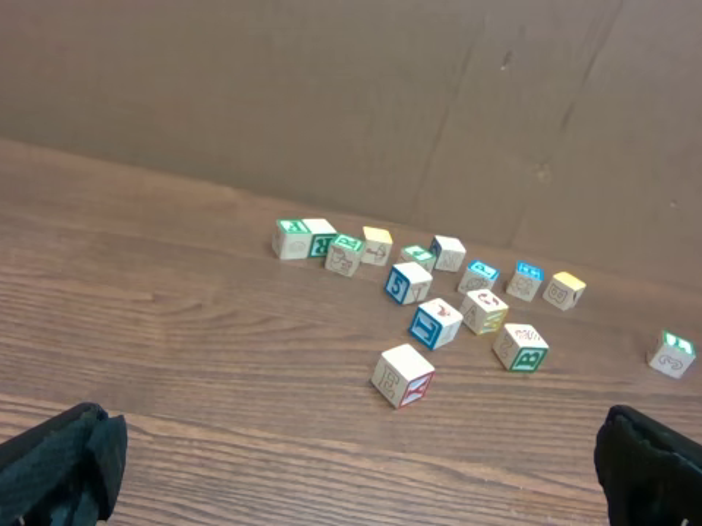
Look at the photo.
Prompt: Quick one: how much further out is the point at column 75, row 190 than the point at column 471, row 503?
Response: About 20.9 centimetres.

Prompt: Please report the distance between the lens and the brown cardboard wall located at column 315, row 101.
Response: 57.7 centimetres from the camera.

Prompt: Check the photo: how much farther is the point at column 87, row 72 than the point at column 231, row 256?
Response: 10.1 centimetres.

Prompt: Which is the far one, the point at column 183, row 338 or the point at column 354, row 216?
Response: The point at column 354, row 216 is the more distant one.

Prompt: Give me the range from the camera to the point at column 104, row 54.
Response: 56.0 centimetres, roughly.

